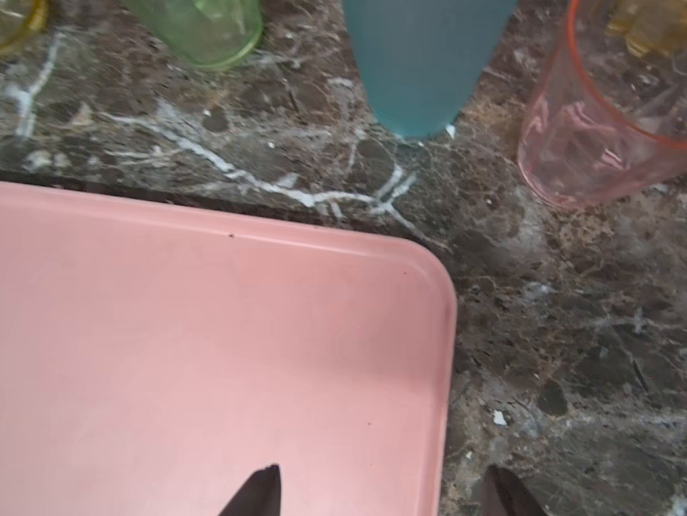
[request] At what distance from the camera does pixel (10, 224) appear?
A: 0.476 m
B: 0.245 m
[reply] B
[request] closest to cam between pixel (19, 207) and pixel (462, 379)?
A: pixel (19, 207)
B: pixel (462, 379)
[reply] B
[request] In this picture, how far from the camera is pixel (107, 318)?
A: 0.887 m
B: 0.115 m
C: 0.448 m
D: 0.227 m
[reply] D
